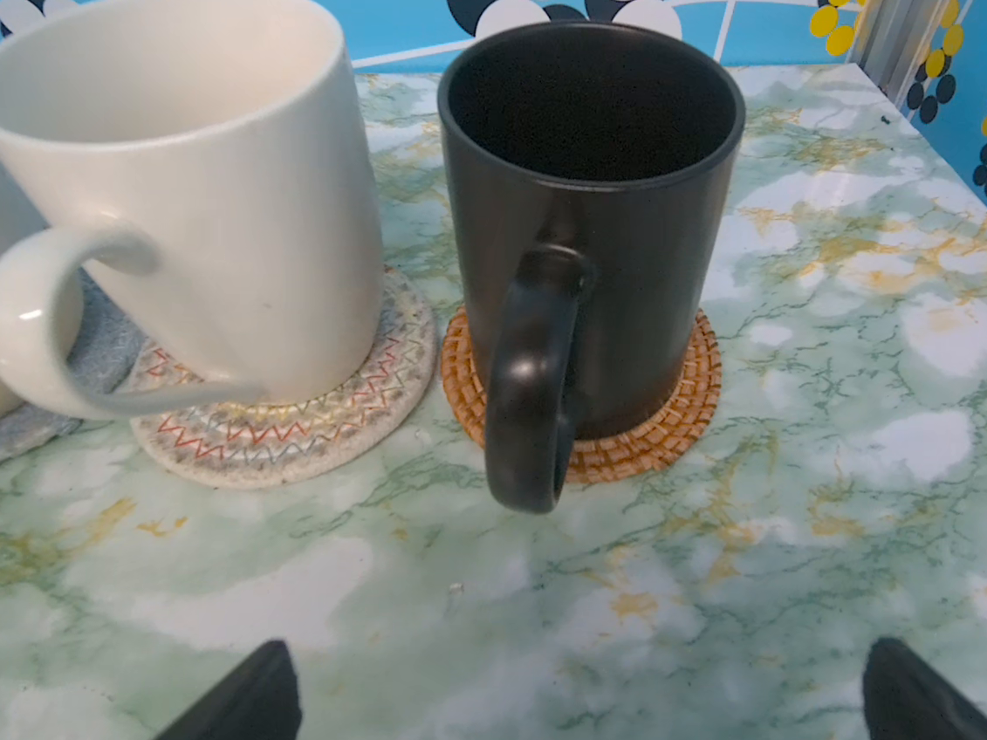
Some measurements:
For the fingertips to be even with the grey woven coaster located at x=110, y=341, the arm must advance 13.1cm.
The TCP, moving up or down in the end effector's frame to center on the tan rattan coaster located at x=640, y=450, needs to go 3.3cm down.
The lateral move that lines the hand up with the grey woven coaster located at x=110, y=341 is 17.1cm to the left.
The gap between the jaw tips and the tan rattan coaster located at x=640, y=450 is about 10.9cm.
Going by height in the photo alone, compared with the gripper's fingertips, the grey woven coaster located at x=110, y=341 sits higher.
